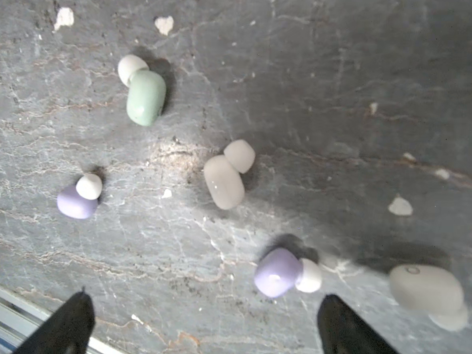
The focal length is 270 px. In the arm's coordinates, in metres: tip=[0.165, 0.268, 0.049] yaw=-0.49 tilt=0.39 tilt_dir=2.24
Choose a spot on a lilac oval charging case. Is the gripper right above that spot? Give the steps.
Lilac oval charging case: pixel (75, 206)
Spot straight below the gripper: (233, 239)
Gap right in the picture ≈ -0.080 m
Gap up in the picture ≈ 0.010 m
Picture right, in the arm's axes = (cos(yaw), sin(yaw)) = (cos(-0.49), sin(-0.49)) = (0.882, -0.471)
Picture up, in the arm's axes = (-sin(yaw), cos(yaw)) = (0.471, 0.882)
Move = gap right × picture right + gap up × picture up = -0.080 × (0.882, -0.471) + 0.010 × (0.471, 0.882) = (-0.066, 0.046) m
Goal = tip + move = (0.165, 0.268) + (-0.066, 0.046) = (0.099, 0.314) m
Distance to move = √((-0.066)² + 0.046²) = 0.080 m
Lined up (within 0.02 m)? 0.080 ≥ 0.02, so no
